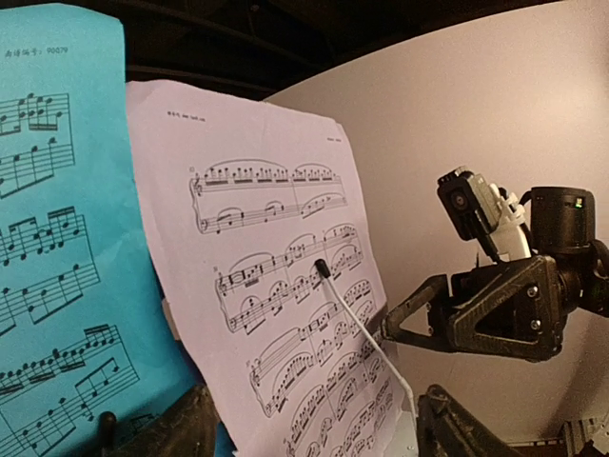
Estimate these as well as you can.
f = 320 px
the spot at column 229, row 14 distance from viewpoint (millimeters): 1971
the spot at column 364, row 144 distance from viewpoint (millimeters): 636
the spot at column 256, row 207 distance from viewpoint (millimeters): 169
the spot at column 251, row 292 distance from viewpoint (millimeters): 155
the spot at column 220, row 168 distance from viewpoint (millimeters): 151
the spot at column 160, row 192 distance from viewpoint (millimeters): 118
